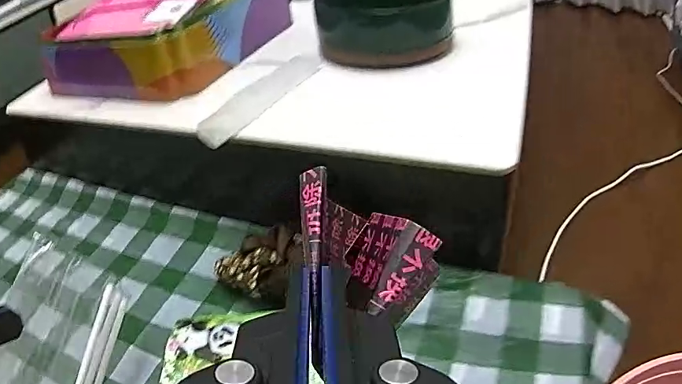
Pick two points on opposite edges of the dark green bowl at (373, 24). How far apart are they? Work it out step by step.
Physical size: about 13.1 cm
Edges: (318, 27), (452, 18)
Size in the image = sqrt((452 - 318)^2 + (27 - 18)^2) = 134 px
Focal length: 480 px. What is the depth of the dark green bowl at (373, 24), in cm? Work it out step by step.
Depth = focal length * physical size / size in the image = 480 * 13.1 / 134 = 46.9 cm
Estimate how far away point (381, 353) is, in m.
0.09
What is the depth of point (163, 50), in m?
0.42
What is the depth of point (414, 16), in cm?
42.0
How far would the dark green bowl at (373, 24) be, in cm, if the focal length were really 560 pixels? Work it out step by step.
Depth = focal length * physical size / size in the image = 560 * 13.1 / 134 = 54.7 cm
